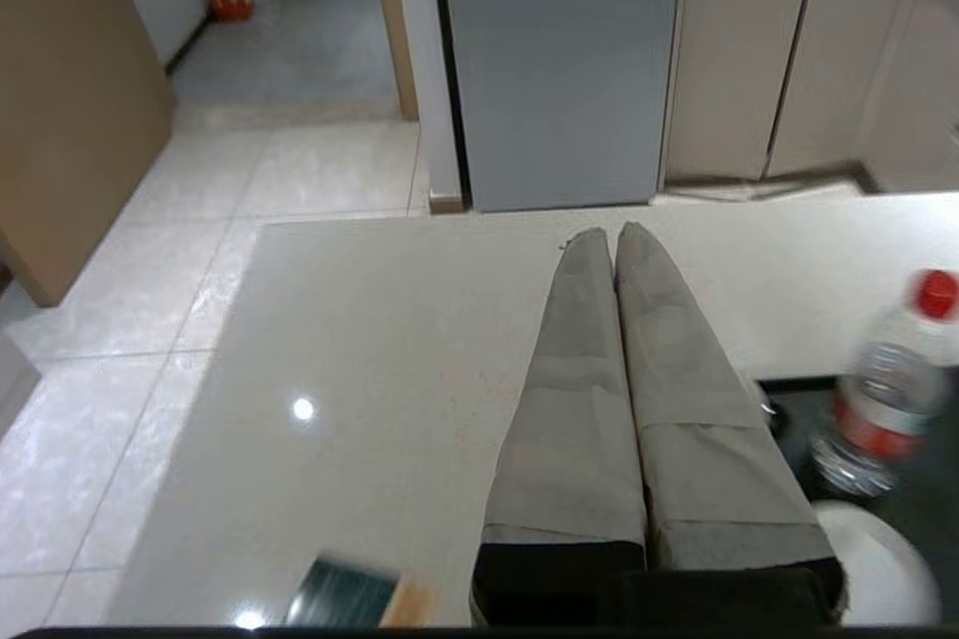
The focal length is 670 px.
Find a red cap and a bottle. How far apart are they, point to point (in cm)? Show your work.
Red cap: pixel (939, 293), depth: about 42.6 cm
Bottle: pixel (893, 389), depth: about 46.2 cm
Difference in the image plane: about 6.7 cm
Depth difference = 46.2 - 42.6 = 3.6 cm
Total distance = sqrt(difference in the image plane^2 + depth difference^2) = sqrt(6.7^2 + 3.6^2) = 7.6 cm
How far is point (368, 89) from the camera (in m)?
3.053
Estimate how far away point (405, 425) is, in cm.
60.7
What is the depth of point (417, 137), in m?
2.727
